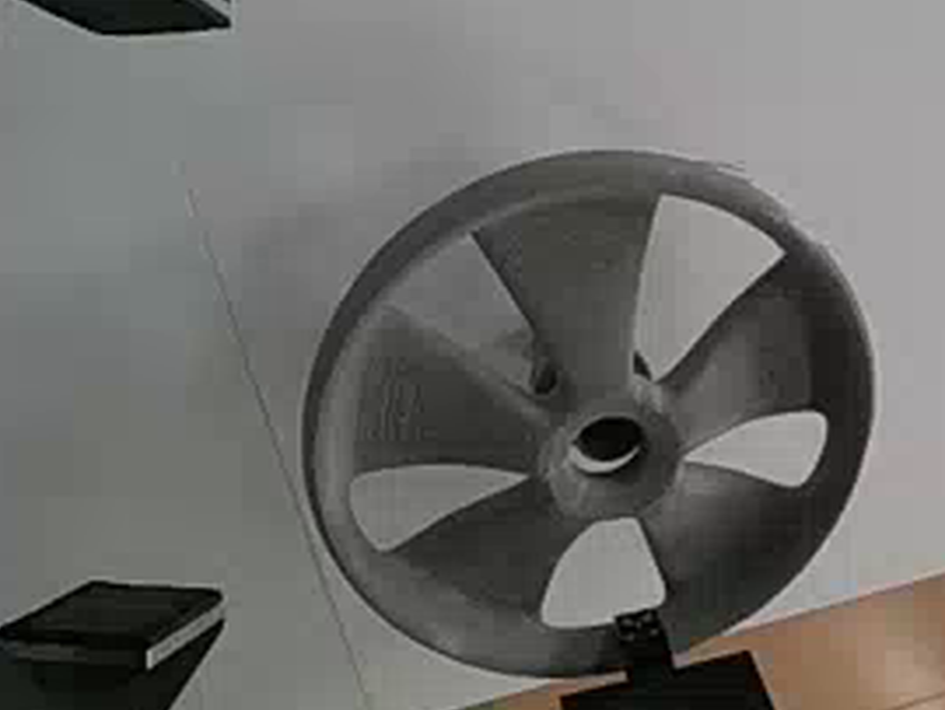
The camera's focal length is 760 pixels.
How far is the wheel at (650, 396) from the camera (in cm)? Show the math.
Real span: about 27.6 cm
Edge pixels: (305, 482), (865, 343)
Span in the image = sqrt((865 - 305)^2 + (482 - 343)^2) = 577 px
Depth = focal length * real span / span in the image = 760 * 27.6 / 577 = 36.4 cm
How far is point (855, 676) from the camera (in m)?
1.278
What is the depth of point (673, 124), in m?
0.457
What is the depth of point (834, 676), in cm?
126.4
